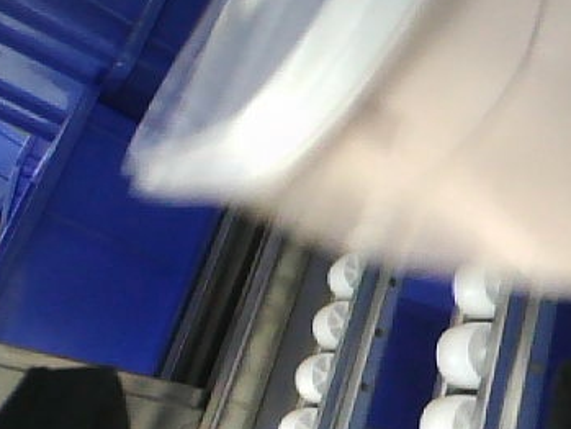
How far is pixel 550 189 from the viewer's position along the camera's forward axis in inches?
9.09

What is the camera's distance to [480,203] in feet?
0.784

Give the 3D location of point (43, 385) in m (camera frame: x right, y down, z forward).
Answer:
(-0.031, 0.022, 0.108)

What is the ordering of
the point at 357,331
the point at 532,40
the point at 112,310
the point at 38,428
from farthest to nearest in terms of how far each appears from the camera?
the point at 112,310
the point at 357,331
the point at 532,40
the point at 38,428

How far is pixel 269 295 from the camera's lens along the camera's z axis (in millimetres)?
695

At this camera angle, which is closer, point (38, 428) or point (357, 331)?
point (38, 428)

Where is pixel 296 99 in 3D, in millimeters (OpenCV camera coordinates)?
(3, -33, 229)

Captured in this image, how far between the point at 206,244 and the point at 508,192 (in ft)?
1.617

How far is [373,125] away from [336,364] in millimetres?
337

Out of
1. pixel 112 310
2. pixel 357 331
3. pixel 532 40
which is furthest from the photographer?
pixel 112 310

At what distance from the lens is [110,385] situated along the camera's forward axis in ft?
0.366

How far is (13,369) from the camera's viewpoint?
0.551m

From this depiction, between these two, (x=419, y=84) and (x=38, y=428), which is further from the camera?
(x=419, y=84)

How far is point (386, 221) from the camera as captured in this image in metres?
0.261

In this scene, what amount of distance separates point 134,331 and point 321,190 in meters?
0.446

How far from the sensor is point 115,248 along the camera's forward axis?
69.7 centimetres

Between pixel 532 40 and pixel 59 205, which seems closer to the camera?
pixel 532 40

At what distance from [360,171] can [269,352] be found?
1.444 feet

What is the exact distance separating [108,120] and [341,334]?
311 mm

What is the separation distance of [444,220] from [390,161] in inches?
1.20

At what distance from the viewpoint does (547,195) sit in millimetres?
233

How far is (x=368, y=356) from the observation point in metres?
0.523

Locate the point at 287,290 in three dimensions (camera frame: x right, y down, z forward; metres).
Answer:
(0.002, 0.065, 0.695)
